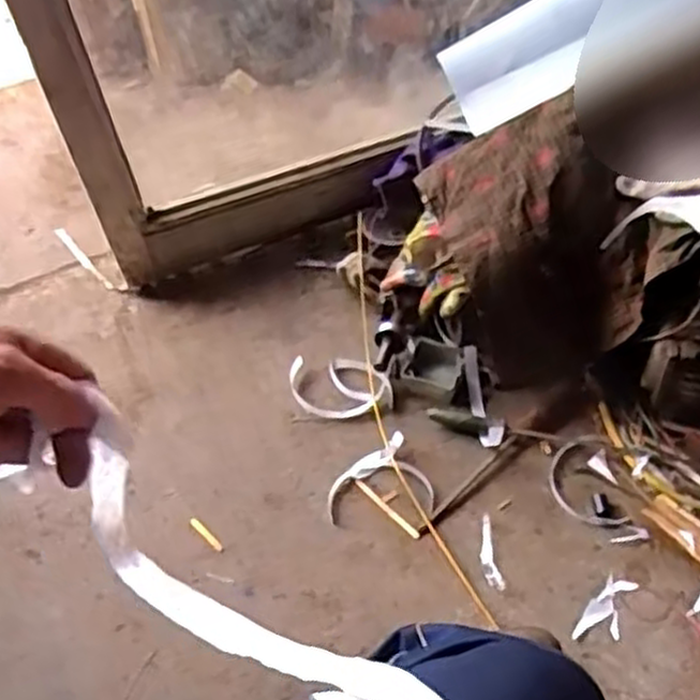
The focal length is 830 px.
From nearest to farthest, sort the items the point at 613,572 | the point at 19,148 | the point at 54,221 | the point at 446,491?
the point at 613,572
the point at 446,491
the point at 54,221
the point at 19,148

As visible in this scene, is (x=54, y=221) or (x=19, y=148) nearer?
(x=54, y=221)

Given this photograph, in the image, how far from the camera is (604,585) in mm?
893

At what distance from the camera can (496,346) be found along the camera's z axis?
3.495ft

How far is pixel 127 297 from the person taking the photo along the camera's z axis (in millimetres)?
1269

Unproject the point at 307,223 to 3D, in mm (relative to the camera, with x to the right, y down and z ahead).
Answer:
(-62, -184, 1299)

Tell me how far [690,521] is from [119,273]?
0.90m

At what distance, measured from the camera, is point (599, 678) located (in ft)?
2.70

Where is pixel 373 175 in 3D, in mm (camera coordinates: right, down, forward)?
(37, -247, 1259)

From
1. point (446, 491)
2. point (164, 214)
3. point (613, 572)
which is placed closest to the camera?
point (613, 572)

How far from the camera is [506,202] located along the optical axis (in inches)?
37.71

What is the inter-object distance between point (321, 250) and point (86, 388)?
859 millimetres

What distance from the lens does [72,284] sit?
130.9 cm

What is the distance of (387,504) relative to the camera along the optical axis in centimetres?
98.4

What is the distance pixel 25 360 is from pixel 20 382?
0.038 ft

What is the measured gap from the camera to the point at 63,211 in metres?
1.45

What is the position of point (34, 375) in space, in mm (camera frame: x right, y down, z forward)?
(-161, 15, 436)

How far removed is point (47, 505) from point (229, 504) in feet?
0.73

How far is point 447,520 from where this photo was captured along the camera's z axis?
0.96 meters

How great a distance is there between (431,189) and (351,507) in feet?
1.28

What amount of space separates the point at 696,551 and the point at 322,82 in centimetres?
105.3

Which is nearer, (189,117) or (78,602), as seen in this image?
(78,602)

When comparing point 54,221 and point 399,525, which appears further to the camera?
point 54,221
